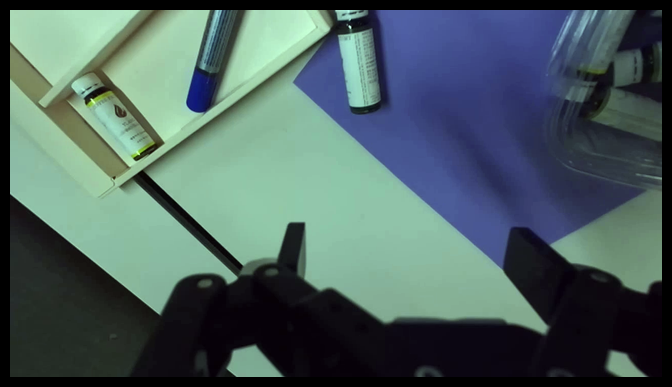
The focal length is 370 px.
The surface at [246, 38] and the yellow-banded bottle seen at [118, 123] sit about 0.141 m from each other.
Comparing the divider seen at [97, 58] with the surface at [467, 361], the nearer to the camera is the surface at [467, 361].
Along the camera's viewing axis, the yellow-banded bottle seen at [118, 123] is 0.329 m out.
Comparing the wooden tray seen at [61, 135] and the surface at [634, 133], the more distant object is the wooden tray seen at [61, 135].
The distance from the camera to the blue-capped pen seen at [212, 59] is 0.289 m.
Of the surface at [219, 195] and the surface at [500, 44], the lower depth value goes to the surface at [500, 44].
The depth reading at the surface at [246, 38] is 0.292 m.
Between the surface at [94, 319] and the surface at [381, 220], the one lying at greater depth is the surface at [94, 319].
